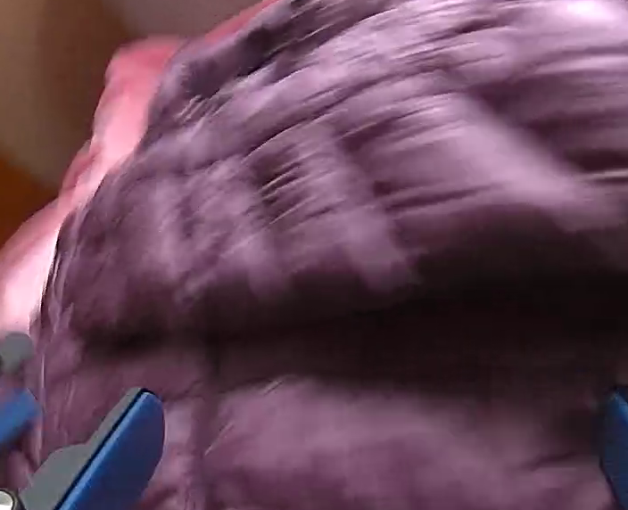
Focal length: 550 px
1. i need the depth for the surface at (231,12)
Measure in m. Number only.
0.883
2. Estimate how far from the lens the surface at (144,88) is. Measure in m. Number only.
0.866
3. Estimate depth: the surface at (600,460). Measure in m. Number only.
0.102
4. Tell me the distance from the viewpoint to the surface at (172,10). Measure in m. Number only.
0.897
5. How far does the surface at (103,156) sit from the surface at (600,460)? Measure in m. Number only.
0.750
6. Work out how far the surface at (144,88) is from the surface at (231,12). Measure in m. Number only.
0.202
